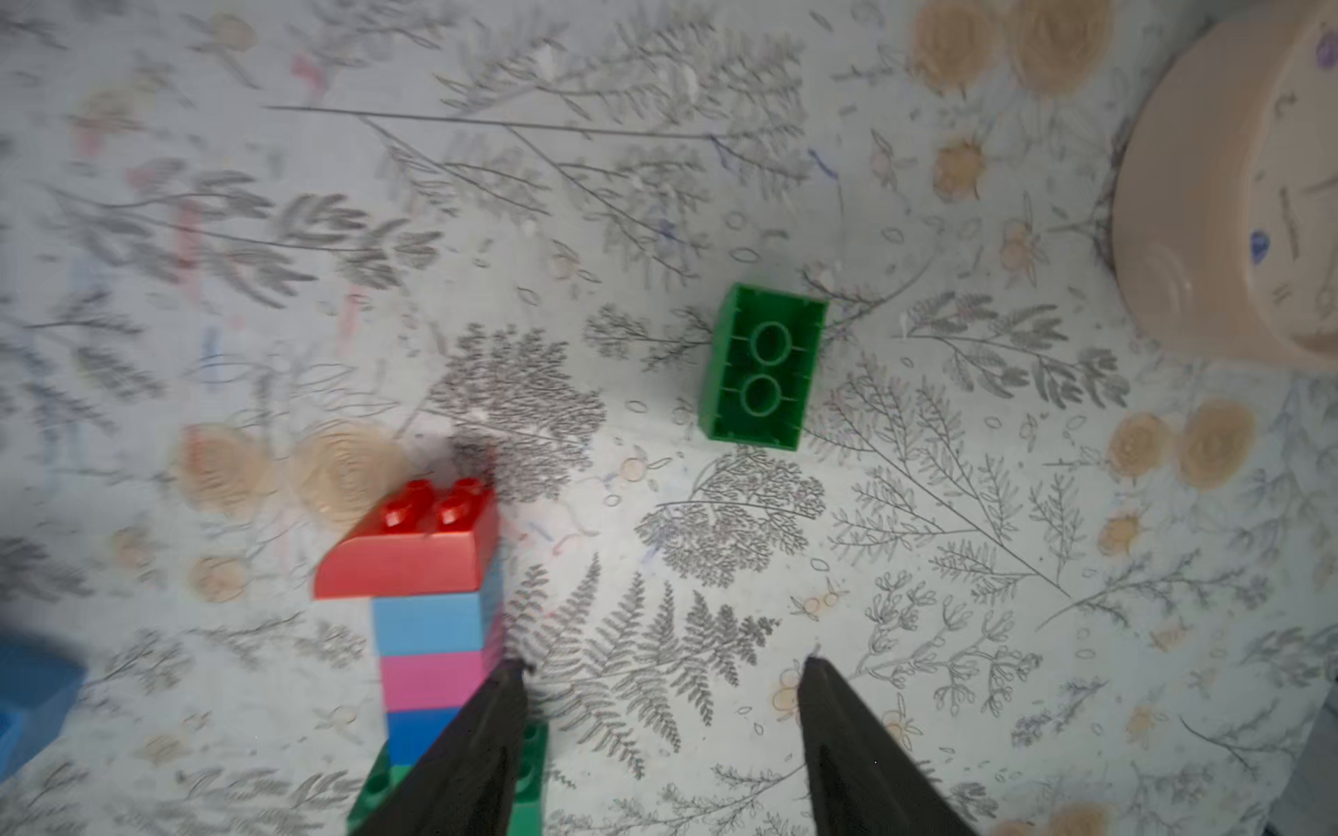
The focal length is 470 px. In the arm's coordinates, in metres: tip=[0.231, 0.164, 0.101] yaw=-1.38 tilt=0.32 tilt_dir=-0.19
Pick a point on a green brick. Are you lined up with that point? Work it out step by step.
Green brick: pixel (769, 323)
Spot straight below the gripper: (638, 518)
Error right in the picture: about 0.040 m
Error up in the picture: about 0.069 m
Picture right, in the arm's axes = (cos(yaw), sin(yaw)) = (cos(-1.38), sin(-1.38)) = (0.190, -0.982)
Picture up, in the arm's axes = (-sin(yaw), cos(yaw)) = (0.982, 0.190)
Move = error right * picture right + error up * picture up = 0.040 * (0.190, -0.982) + 0.069 * (0.982, 0.190) = (0.075, -0.026) m
New position = tip + move = (0.231, 0.164) + (0.075, -0.026) = (0.306, 0.138) m
Length of the move = sqrt(0.075^2 + (-0.026)^2) = 0.079 m
Lined up (within 0.02 m)? 0.079 >= 0.02, so no
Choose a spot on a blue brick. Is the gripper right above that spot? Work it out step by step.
Blue brick: pixel (415, 729)
Spot straight below the gripper: (638, 518)
Error right in the picture: about -0.075 m
Error up in the picture: about -0.053 m
Picture right, in the arm's axes = (cos(yaw), sin(yaw)) = (cos(-1.38), sin(-1.38)) = (0.190, -0.982)
Picture up, in the arm's axes = (-sin(yaw), cos(yaw)) = (0.982, 0.190)
Move = error right * picture right + error up * picture up = -0.075 * (0.190, -0.982) + (-0.053) * (0.982, 0.190) = (-0.066, 0.064) m
New position = tip + move = (0.231, 0.164) + (-0.066, 0.064) = (0.165, 0.228) m
Length of the move = sqrt((-0.066)^2 + 0.064^2) = 0.092 m
Lined up (within 0.02 m)? 0.092 >= 0.02, so no
